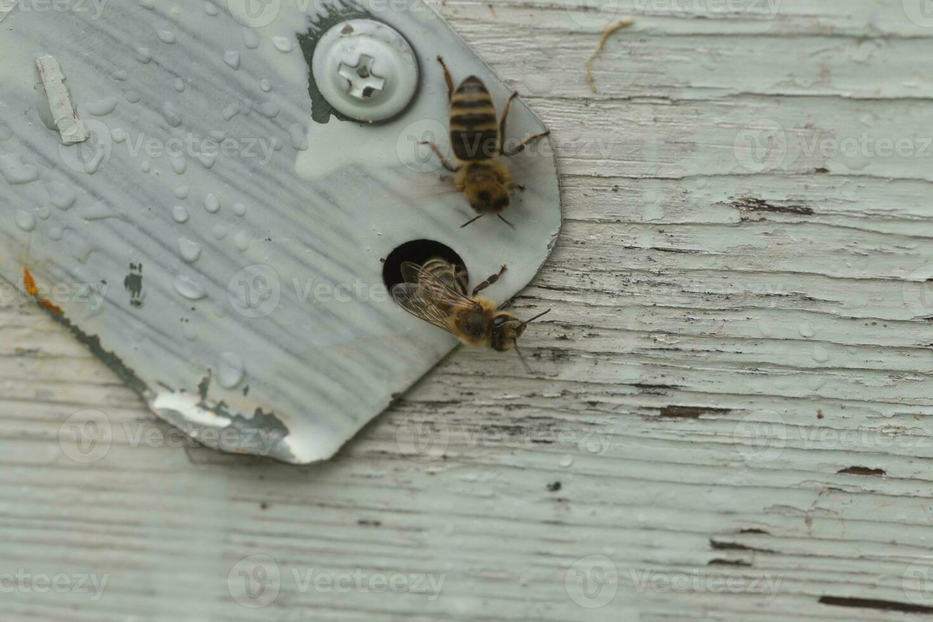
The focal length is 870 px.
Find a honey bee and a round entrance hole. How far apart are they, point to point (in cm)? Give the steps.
Honey bee: at (478, 147), depth ≈ 7.4 cm
Round entrance hole: at (416, 258), depth ≈ 9.2 cm
Gap in the image plane ≈ 1.0 cm
Depth gap = 9.2 - 7.4 = 1.8 cm
Total distance = √(gap in the image plane² + depth gap²) = √(1.0² + 1.8²) = 2.1 cm
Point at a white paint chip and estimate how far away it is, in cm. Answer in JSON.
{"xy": [61, 101], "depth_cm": 7.9}
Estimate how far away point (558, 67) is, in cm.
7.6
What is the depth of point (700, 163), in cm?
7.7
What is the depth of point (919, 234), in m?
0.079
